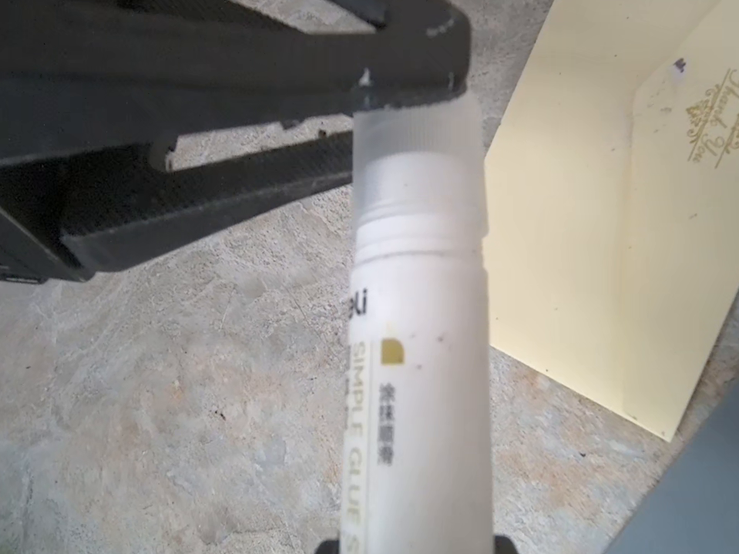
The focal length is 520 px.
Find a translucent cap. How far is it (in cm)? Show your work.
Pixel: (420, 149)
Endpoints: (353, 172), (483, 168)
Size in the image = sqrt((483 - 353)**2 + (172 - 168)**2) = 130 px
Real size ~ 2.3 cm
Depth = focal length * real size / size in the image = 520 * 2.3 / 130 = 9.2 cm
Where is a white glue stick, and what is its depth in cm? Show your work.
Pixel: (414, 471)
Endpoints: (347, 397), (488, 397)
Size in the image = 488 - 347 = 141 px
Real size ~ 2.1 cm
Depth = focal length * real size / size in the image = 520 * 2.1 / 141 = 7.7 cm
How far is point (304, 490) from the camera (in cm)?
25.0
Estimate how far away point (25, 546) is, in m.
0.337
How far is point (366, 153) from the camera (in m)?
0.091
